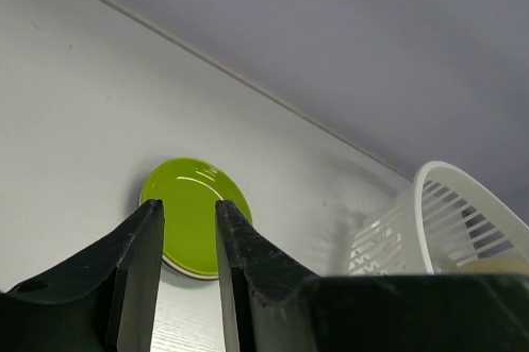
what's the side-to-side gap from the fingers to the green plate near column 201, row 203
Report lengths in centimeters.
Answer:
right 0.4 cm
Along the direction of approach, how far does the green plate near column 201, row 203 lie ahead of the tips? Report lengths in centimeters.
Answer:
around 20.8 cm
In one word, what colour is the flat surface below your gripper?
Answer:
White
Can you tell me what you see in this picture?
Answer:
I see a round green plate between my dark gripper fingers on a pale surface, with a white slatted basket to the right.
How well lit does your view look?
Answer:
It is rather dim, with soft shadows, but things are still easy to make out.
